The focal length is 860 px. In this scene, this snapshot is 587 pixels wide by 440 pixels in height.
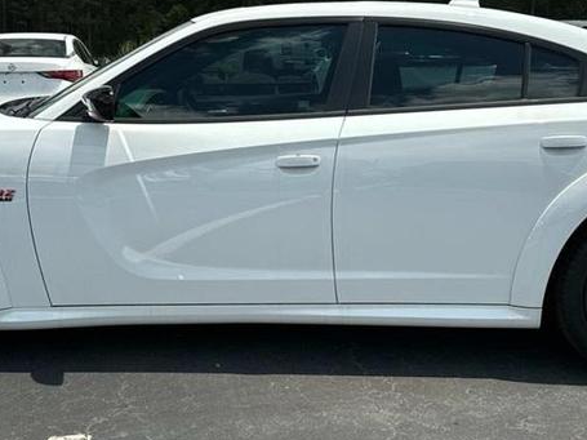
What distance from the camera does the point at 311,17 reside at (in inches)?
145

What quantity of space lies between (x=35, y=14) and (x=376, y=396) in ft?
251

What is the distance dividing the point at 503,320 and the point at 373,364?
61 centimetres

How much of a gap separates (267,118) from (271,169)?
0.24 m

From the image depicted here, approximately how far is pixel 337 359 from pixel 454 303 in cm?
61

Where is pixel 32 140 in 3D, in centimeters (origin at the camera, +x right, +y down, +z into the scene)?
(-108, -33, 355)

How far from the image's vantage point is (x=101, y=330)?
4231 millimetres

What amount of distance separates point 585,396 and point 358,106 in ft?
4.94

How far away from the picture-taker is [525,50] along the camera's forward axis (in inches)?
143

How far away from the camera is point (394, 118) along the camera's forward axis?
353cm

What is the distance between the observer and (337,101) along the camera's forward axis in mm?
3568

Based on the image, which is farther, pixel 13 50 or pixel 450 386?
pixel 13 50

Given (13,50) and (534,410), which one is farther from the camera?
(13,50)

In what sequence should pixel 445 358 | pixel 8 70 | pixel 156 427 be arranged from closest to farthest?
1. pixel 156 427
2. pixel 445 358
3. pixel 8 70

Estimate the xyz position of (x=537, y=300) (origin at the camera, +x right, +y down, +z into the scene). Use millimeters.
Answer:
(1018, 334, 3569)

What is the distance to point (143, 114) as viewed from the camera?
11.8ft

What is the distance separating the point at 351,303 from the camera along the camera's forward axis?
360 cm

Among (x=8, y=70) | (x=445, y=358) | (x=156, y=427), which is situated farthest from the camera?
(x=8, y=70)

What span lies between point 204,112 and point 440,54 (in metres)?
1.03

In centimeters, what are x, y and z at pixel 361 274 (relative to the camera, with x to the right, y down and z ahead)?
(29, 23, 356)

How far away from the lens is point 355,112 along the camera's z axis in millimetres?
3542

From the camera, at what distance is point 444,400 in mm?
3428

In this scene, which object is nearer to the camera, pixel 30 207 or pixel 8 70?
pixel 30 207
